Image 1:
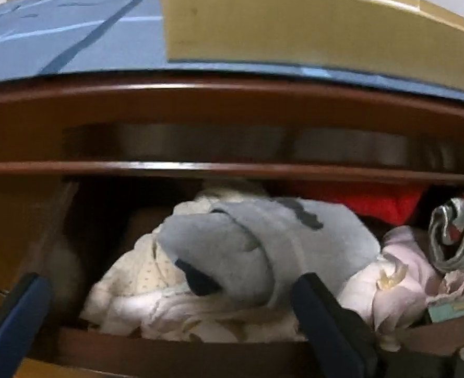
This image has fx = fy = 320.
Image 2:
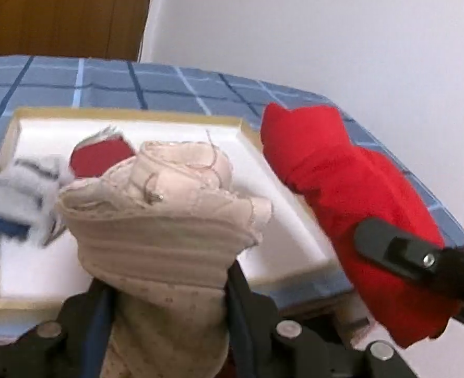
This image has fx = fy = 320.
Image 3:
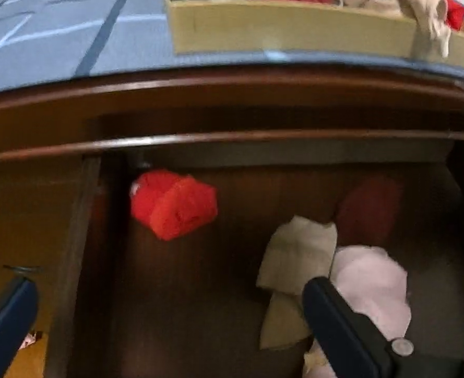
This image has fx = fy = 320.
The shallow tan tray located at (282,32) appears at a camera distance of 16.4 cm.
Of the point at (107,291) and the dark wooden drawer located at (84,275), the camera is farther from the point at (107,291).
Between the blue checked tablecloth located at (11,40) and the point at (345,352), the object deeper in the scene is the blue checked tablecloth located at (11,40).
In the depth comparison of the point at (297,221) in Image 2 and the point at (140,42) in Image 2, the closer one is the point at (297,221) in Image 2.
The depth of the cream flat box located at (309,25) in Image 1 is 10.4 cm.
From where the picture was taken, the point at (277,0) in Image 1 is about 9.7 cm away.
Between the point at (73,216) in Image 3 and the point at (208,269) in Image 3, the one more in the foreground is the point at (73,216) in Image 3.
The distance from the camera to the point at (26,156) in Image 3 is 18.0 cm.
